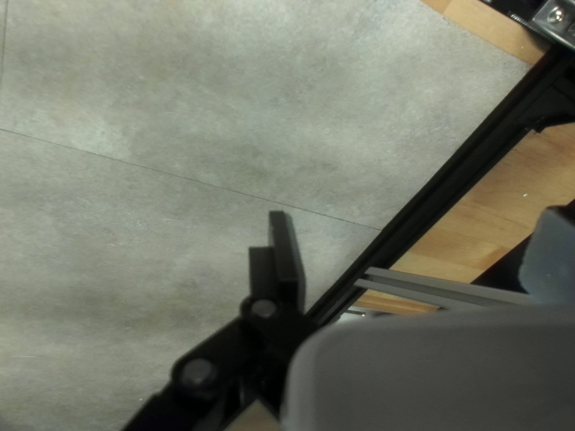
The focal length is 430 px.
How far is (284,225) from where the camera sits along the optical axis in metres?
0.136

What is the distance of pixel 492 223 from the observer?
0.414m

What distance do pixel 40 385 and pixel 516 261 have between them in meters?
0.549

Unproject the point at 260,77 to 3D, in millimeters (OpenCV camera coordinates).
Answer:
(-17, -85, 265)

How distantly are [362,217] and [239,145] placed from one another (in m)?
0.133

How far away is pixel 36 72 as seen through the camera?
0.777 ft

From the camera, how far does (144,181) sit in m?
0.305

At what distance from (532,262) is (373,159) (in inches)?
7.25

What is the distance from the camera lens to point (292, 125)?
0.966ft

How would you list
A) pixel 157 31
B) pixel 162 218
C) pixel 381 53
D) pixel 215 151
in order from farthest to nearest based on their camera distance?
pixel 162 218 > pixel 215 151 > pixel 381 53 > pixel 157 31

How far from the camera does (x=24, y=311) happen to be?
0.382 metres

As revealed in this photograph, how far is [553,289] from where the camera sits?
145mm

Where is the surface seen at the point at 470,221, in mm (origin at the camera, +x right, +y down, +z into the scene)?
(166, 6, 407)

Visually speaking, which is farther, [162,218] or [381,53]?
[162,218]

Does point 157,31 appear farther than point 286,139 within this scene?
No

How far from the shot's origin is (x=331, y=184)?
340mm

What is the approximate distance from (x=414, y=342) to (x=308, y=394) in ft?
0.071

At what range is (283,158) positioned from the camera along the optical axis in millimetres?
313

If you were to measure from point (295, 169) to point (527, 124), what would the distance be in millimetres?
158

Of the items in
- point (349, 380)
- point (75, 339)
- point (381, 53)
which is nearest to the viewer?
point (349, 380)

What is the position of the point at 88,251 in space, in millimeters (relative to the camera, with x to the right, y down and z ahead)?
(-164, 29, 343)

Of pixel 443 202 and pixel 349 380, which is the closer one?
pixel 349 380

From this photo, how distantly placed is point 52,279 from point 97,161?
14.0 cm
